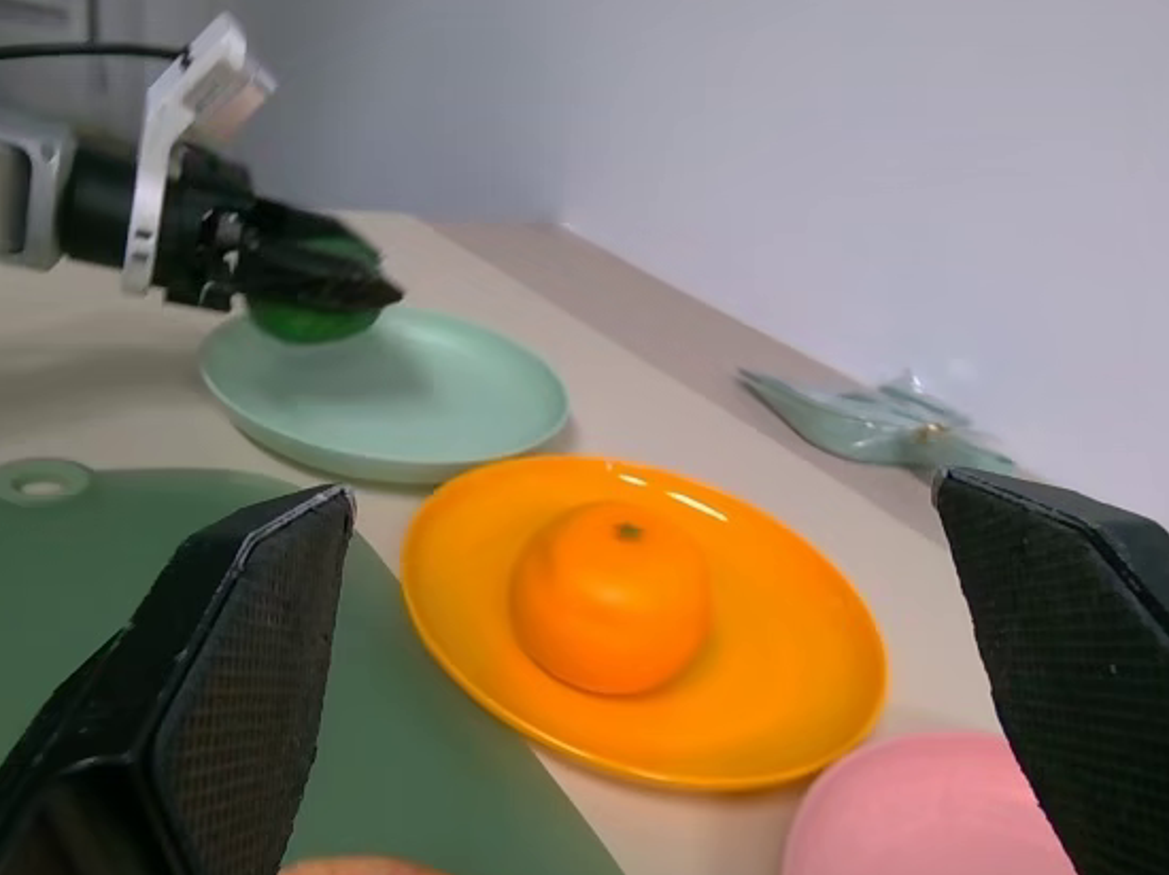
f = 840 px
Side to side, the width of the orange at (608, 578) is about 0.073m.
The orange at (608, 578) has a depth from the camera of 0.306m.
